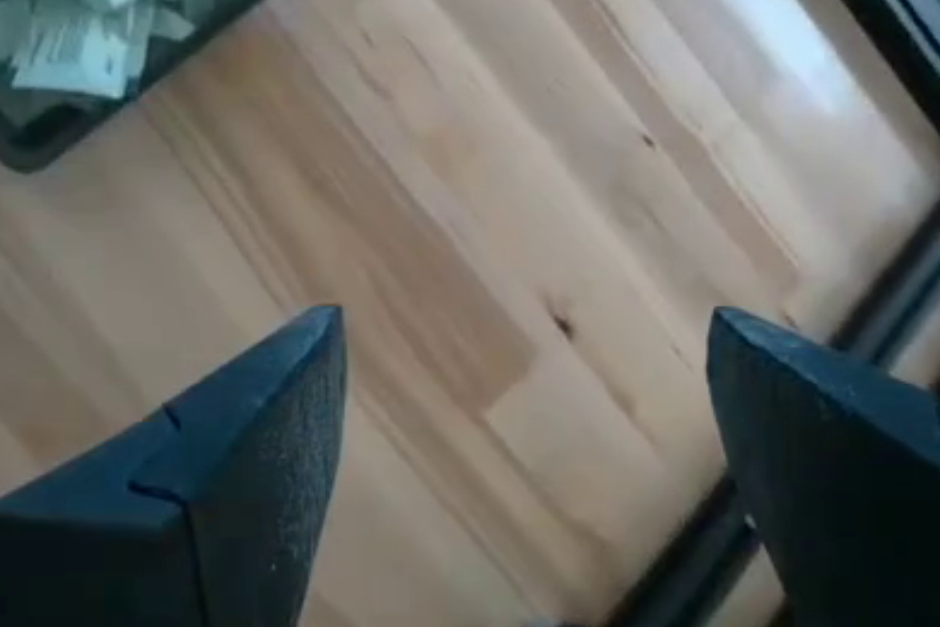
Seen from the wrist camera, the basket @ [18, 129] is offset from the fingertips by one hundred thirty-three millimetres to the left.
